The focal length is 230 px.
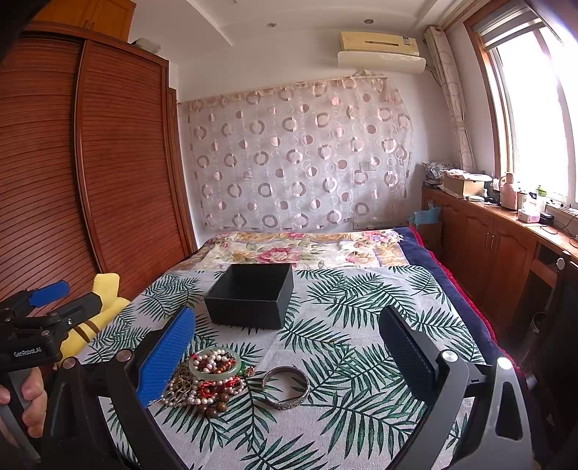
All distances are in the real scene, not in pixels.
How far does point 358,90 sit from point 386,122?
0.416 meters

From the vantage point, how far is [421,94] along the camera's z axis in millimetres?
1712

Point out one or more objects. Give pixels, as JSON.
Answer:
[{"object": "box", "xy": [254, 300]}, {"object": "metal bracelet", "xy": [286, 387]}]

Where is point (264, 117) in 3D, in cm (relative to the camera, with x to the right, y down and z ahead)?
(-23.8, -117.4, 203.0)

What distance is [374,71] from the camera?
172.6 centimetres

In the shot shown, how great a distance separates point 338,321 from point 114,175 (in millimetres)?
1157

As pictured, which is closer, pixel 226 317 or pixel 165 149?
pixel 226 317

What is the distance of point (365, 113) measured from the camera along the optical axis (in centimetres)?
187.9

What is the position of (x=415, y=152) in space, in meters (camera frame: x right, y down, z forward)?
(1.268, -0.845, 1.923)

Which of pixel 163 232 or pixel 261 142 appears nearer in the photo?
pixel 163 232

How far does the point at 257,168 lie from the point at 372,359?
7.101ft

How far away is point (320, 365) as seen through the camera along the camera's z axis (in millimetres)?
263

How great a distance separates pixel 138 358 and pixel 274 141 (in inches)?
88.86

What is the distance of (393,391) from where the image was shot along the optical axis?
20.0cm

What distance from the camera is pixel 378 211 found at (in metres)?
2.144

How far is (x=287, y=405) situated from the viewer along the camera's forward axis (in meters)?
0.204

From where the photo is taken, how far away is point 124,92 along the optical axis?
0.803m

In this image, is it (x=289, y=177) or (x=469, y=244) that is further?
(x=289, y=177)
